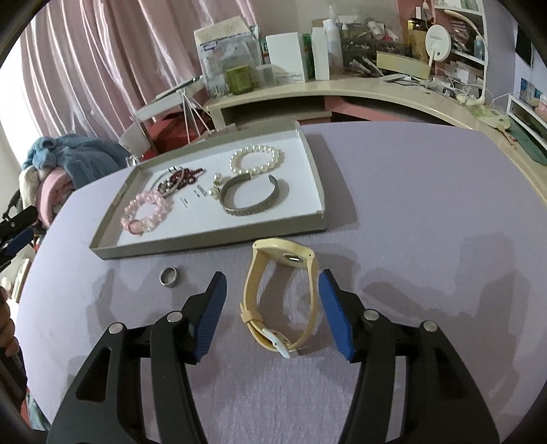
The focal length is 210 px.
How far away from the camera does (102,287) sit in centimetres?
19.3

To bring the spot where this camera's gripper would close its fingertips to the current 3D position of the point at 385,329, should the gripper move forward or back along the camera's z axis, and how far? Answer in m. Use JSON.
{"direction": "back", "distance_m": 0.065}

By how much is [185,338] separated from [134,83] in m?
1.16

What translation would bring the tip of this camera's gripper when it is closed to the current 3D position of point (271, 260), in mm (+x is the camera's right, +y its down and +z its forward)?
(-3, -6, 38)

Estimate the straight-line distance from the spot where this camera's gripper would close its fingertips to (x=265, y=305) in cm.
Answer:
3.8

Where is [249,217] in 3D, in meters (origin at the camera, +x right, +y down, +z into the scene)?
(-0.024, -0.005, 0.216)

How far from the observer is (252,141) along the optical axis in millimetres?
309

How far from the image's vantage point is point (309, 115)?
620 mm

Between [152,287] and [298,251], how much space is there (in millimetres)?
154

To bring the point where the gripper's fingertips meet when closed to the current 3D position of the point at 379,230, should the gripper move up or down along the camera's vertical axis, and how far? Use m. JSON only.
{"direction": "up", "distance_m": 0.029}

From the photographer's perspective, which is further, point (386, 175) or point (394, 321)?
point (386, 175)

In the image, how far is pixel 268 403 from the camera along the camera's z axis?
104mm

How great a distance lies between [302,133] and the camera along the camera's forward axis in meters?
0.27

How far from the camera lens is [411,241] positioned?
0.16 m

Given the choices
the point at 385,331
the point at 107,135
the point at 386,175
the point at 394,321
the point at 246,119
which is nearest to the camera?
the point at 385,331

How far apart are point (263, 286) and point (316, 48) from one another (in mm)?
718

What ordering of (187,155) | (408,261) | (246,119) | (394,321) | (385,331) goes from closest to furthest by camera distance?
(385,331)
(394,321)
(408,261)
(187,155)
(246,119)

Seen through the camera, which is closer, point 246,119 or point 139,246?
point 139,246

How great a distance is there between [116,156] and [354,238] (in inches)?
51.18

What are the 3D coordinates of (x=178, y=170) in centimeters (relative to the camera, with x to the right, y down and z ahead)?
(-15.4, -8.3, 31.1)

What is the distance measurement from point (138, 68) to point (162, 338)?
3.779ft

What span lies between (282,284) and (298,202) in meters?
0.09

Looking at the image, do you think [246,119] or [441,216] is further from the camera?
[246,119]

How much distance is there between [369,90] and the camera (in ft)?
1.57

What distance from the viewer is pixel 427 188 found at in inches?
7.67

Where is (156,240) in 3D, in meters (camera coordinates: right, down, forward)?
(-0.115, 0.019, 0.186)

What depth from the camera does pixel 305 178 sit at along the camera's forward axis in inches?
9.37
